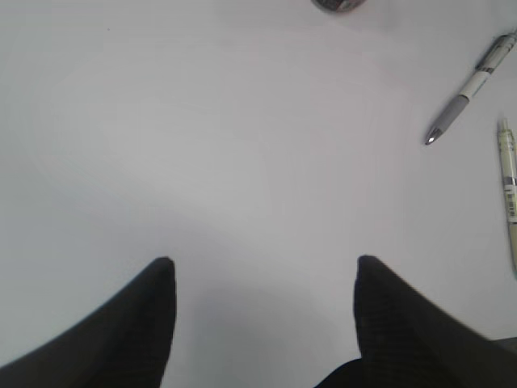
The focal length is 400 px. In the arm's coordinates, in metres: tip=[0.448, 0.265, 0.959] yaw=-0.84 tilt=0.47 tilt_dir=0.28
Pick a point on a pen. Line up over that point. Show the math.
Pen: pixel (503, 44)
Where the gripper would land: (210, 234)
Error right in the image ≈ 0.256 m
Error up in the image ≈ 0.166 m
Image right, in the arm's axes = (cos(yaw), sin(yaw)) = (cos(-0.84), sin(-0.84)) = (0.667, -0.745)
Image up, in the arm's axes = (-sin(yaw), cos(yaw)) = (0.745, 0.667)
Move = error right × image right + error up × image up = 0.256 × (0.667, -0.745) + 0.166 × (0.745, 0.667) = (0.294, -0.080) m
New position = tip + move = (0.448, 0.265) + (0.294, -0.080) = (0.742, 0.185) m
Length of the move = √(0.294² + (-0.080)²) = 0.305 m
Already lined up (within 0.02 m)? 0.305 ≥ 0.02, so no
